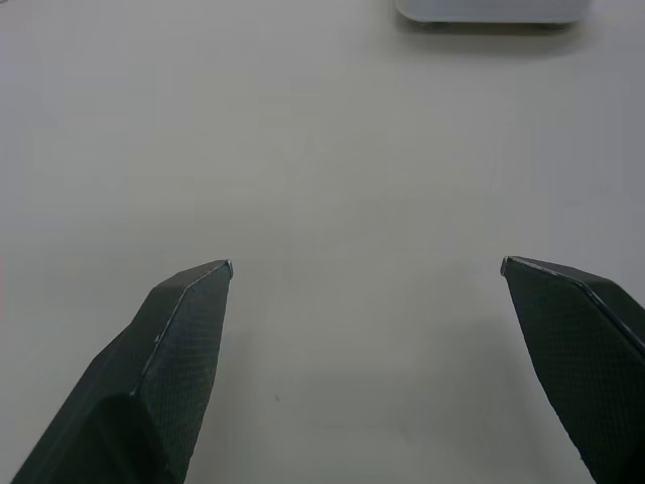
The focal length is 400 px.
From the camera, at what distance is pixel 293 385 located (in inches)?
4.02

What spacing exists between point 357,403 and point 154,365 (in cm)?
5.7

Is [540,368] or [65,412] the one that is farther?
[540,368]

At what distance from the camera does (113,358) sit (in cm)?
6.0

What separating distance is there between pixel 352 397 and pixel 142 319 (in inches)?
2.28

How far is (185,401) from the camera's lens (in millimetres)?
68

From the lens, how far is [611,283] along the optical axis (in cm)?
7.1

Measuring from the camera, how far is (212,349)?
85 mm

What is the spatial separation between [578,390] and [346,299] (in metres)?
0.060

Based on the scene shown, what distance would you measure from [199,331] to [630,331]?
74 mm

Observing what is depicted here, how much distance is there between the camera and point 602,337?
6.7cm

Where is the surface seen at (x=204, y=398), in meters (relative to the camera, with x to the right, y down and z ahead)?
(-0.023, 0.030, 0.076)

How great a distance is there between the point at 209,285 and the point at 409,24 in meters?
0.175

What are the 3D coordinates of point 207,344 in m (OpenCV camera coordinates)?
(-0.023, 0.020, 0.080)

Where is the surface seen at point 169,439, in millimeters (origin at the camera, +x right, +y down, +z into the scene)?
(-24, 31, 62)

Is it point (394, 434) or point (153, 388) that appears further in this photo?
point (394, 434)

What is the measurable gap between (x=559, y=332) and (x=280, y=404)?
0.066 meters

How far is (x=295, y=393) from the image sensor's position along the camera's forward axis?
0.332ft

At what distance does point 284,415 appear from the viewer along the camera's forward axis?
0.099 meters

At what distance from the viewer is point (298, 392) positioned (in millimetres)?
101

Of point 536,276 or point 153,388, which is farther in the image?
point 536,276
